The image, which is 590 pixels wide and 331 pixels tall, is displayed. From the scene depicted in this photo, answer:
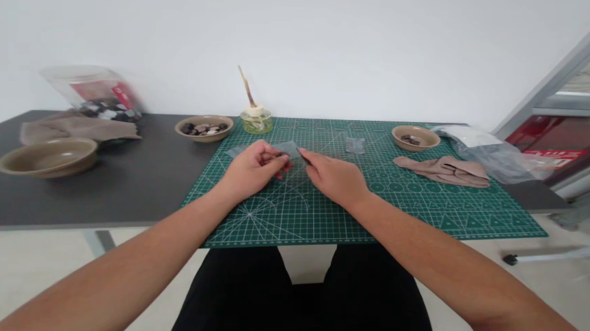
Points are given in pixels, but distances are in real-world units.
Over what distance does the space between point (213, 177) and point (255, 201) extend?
0.354 feet

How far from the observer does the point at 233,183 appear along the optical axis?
1.088 ft

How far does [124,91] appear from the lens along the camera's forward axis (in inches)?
22.51

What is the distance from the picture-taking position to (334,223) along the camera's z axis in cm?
33.6

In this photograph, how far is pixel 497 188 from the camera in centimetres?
36.8

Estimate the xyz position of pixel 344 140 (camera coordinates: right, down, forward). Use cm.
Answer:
(12.4, -8.2, 51.4)

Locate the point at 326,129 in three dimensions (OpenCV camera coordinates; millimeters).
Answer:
(85, -131, 563)

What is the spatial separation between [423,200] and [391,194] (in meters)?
0.059

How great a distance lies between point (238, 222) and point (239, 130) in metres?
0.317

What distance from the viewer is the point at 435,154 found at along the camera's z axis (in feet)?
1.522

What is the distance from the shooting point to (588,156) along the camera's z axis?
0.873 m

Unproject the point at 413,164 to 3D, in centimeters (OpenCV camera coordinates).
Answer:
(25.4, -0.2, 42.0)

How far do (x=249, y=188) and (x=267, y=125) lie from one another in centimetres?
28.9

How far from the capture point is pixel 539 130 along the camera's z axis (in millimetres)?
1172

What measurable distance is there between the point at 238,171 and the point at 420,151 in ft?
1.353

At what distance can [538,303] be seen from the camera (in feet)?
0.624

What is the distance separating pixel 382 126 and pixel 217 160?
0.439 m

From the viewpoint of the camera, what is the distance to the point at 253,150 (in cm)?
34.6
